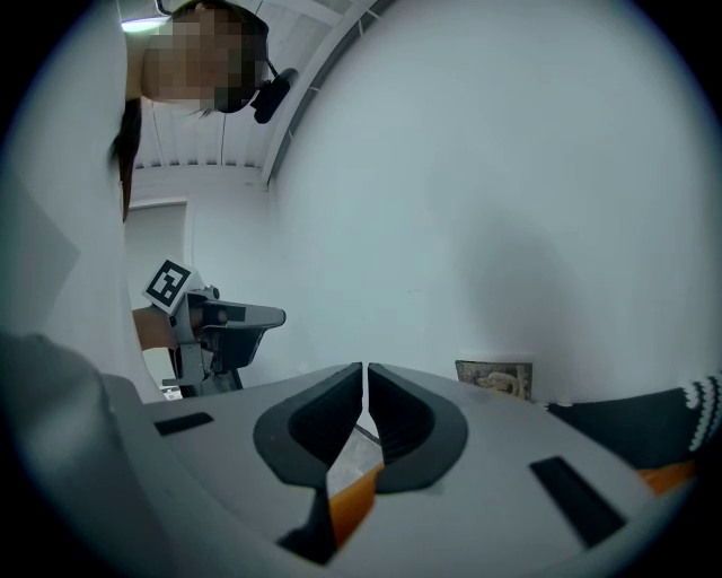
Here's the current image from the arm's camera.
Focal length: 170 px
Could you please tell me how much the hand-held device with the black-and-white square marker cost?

Sorry, the photo can't show that.

What's the distance from my viewpoint to the spot @ 494,379 in cm?

36.1 cm

From the camera's point of view, is the surface at 297,200 or the surface at 371,201 farther away?

the surface at 297,200

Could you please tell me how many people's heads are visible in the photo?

One head

If I'm looking through this camera, how far away is the surface at 492,215 in cm?

36.3 cm

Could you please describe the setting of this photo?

It is an indoor space with plain white walls and a pale ceiling with beams.

